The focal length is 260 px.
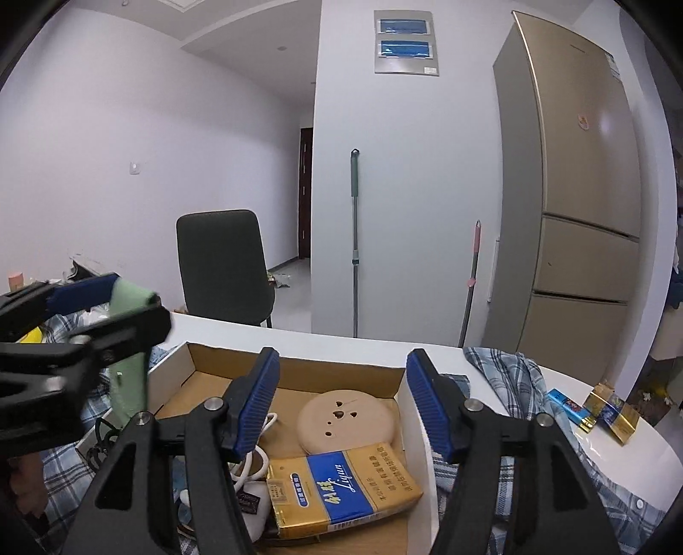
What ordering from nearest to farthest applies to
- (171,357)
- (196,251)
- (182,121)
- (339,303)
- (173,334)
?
(171,357) < (173,334) < (196,251) < (339,303) < (182,121)

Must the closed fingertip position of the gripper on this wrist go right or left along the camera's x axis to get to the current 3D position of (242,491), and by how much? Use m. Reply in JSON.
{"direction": "left", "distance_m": 0.053}

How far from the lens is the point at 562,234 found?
0.59 meters

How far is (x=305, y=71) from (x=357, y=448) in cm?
318.0

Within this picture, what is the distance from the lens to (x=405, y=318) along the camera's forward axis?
1.33 meters

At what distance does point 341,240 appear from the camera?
4.287ft

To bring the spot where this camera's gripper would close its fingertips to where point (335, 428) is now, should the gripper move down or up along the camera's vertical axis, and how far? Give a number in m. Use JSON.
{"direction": "down", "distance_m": 0.078}

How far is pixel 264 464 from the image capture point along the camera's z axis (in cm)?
12.5

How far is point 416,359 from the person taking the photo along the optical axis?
0.349 feet

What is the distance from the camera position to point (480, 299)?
1193 mm

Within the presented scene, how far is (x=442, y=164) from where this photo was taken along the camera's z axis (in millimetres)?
1073

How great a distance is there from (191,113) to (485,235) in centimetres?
238.2

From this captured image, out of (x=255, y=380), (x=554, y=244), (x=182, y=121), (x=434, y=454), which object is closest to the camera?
(x=255, y=380)

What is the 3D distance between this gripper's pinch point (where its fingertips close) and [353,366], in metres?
0.11

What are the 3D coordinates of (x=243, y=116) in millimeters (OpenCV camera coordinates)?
(-1072, -1868, 2332)

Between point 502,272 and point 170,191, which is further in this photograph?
point 170,191

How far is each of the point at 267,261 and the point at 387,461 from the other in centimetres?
338.0

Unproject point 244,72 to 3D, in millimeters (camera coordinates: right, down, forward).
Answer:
(-1043, -2303, 2003)

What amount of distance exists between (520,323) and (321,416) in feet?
2.83

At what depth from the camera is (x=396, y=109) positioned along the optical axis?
104.7 centimetres

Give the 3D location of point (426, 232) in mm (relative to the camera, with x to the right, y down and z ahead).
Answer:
(409, -248, 1185)

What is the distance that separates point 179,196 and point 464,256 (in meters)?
2.09

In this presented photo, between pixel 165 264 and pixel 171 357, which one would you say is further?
pixel 165 264

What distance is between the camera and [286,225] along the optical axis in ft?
12.36

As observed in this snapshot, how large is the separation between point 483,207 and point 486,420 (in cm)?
125.8

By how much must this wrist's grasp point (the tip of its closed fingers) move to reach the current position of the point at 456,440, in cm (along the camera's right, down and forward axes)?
(3.3, 1.0, -6.7)
